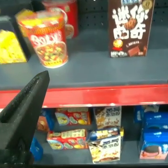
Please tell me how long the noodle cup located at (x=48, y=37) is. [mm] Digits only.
126
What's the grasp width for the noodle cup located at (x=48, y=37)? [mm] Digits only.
75
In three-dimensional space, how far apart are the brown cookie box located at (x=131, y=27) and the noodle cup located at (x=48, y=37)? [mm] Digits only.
173
